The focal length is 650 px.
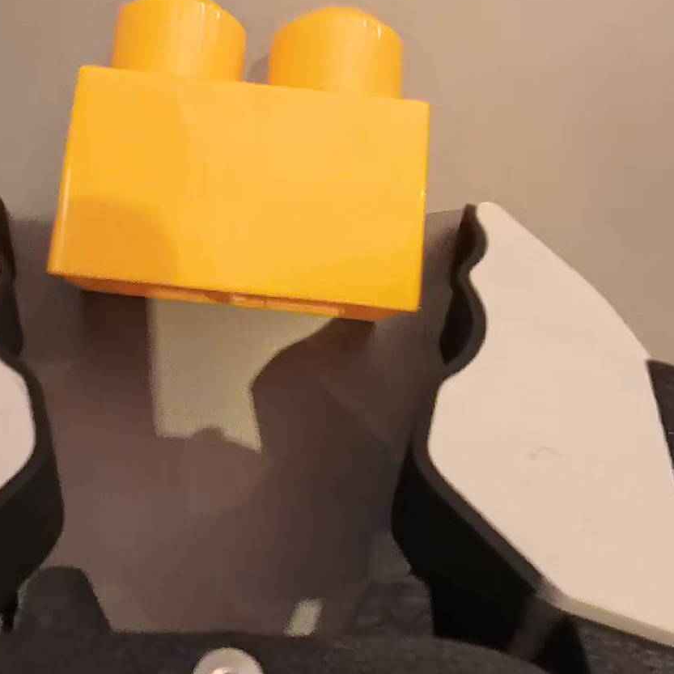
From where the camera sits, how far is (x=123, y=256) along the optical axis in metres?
0.099

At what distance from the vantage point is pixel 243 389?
139 millimetres

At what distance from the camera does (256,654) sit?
56mm

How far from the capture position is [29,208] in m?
0.131

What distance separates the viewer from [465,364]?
0.304 ft

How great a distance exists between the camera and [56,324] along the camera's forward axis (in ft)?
0.434

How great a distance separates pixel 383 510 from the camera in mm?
145

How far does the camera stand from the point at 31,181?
13.1 cm

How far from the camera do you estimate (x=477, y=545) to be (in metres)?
0.072
